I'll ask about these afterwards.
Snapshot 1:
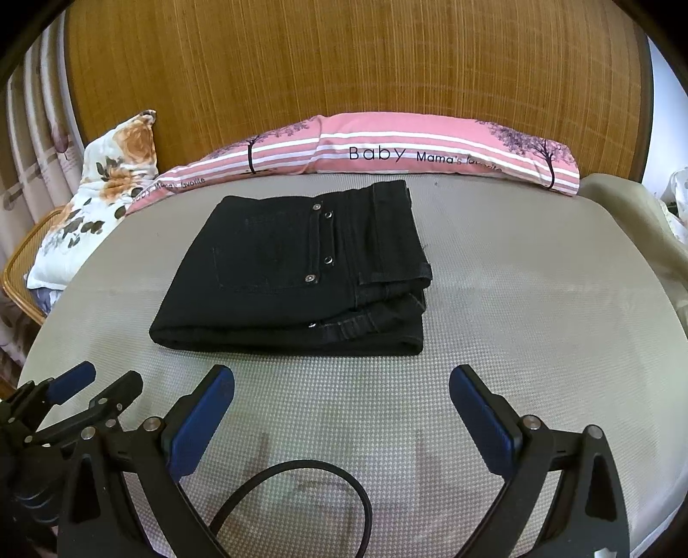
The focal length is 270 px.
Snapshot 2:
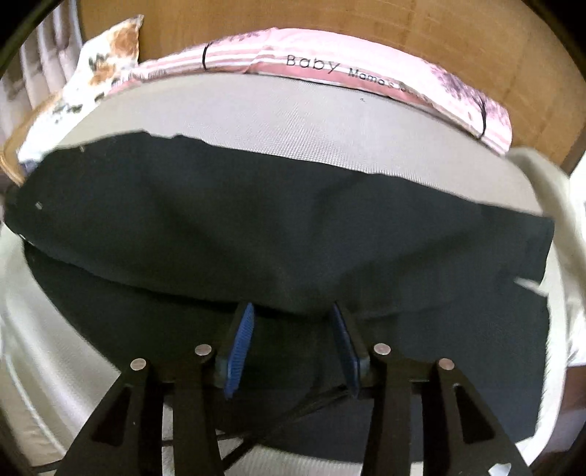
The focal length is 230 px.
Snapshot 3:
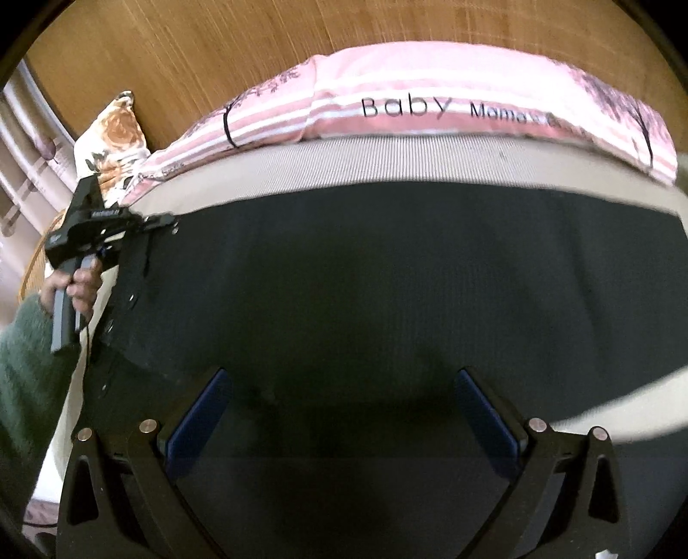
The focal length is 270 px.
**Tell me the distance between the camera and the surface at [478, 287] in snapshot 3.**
Roughly 15.7 cm.

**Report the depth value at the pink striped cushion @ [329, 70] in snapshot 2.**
Roughly 30.2 cm.

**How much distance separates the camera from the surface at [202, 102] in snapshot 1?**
Roughly 49.9 cm.

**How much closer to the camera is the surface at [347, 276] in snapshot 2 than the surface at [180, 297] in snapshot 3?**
5.7 cm.

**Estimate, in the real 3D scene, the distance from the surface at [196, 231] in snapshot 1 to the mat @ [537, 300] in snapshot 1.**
Roughly 47.5 cm.

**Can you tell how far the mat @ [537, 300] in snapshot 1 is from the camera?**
Roughly 22.3 cm.

